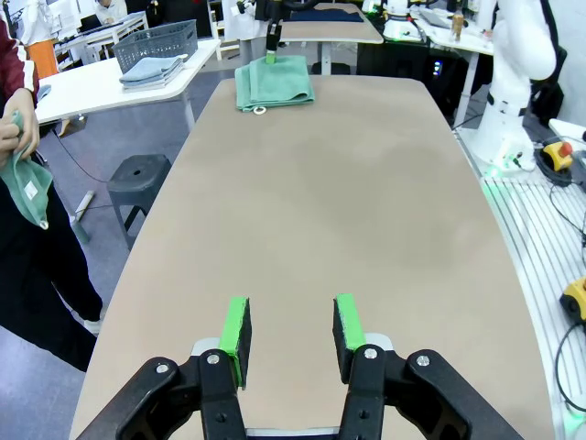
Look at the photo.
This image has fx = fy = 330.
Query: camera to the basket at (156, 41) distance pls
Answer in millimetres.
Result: 1020 millimetres, roughly.
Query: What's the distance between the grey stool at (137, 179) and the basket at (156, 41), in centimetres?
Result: It comes to 60.5 centimetres.
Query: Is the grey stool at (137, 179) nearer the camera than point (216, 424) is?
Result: no
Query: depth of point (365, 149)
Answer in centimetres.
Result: 63.4 centimetres.
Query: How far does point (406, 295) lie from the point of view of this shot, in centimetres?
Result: About 41.4 centimetres from the camera.
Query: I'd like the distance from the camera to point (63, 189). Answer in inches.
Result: About 80.6 inches from the camera.
